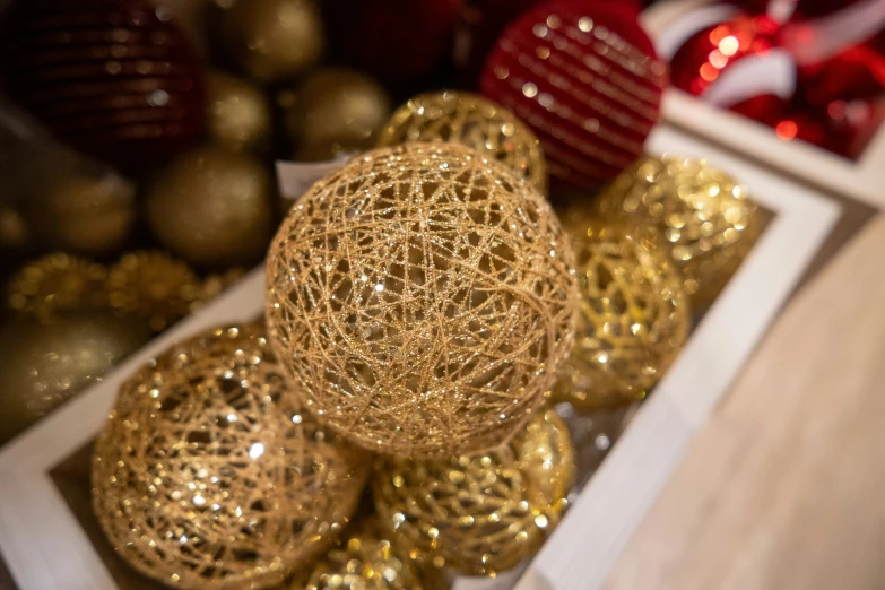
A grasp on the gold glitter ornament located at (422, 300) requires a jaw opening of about 9.8 cm.
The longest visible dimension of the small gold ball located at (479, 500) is 7.5 cm.
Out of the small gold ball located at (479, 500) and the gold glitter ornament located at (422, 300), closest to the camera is the gold glitter ornament.
